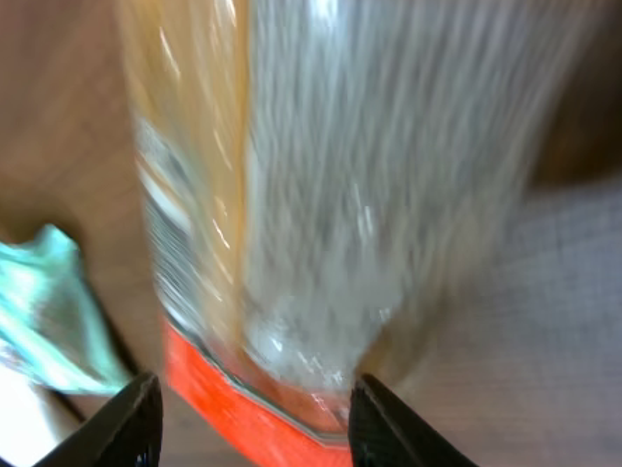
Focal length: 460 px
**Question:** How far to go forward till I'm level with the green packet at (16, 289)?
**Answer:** 0.093 meters

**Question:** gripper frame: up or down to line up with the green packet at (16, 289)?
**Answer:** down

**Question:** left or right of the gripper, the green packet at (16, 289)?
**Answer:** left

